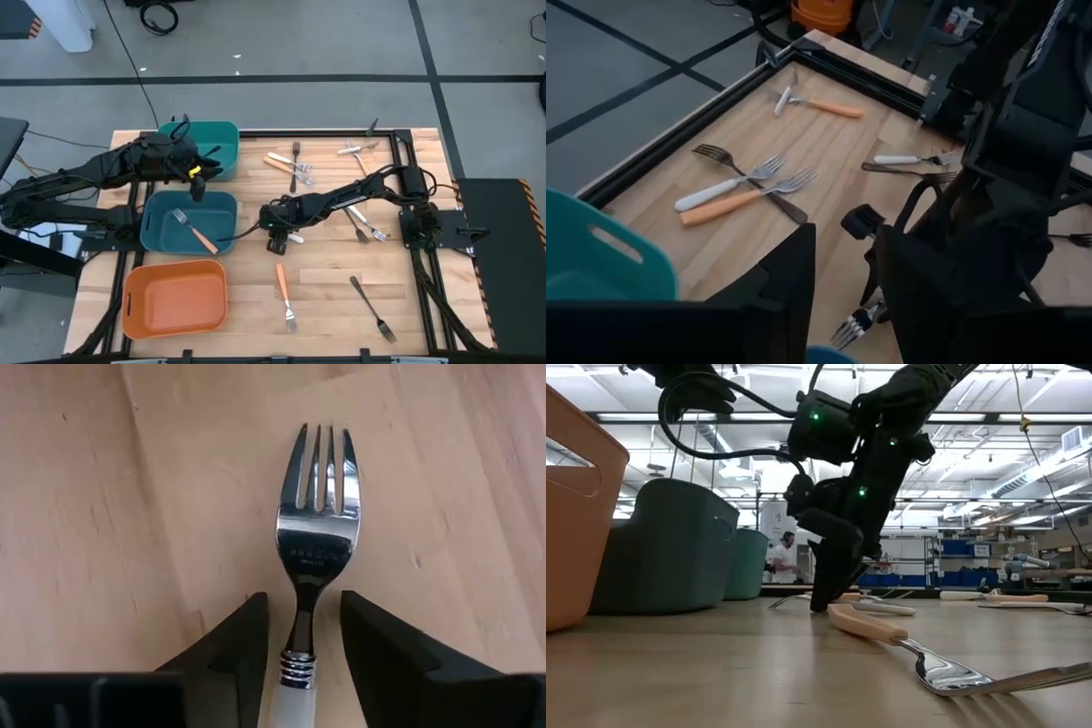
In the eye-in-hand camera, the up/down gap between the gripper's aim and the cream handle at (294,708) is 1.4 centimeters down.
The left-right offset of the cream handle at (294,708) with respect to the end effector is 0.6 centimeters left.
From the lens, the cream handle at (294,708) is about 8.6 centimeters away.
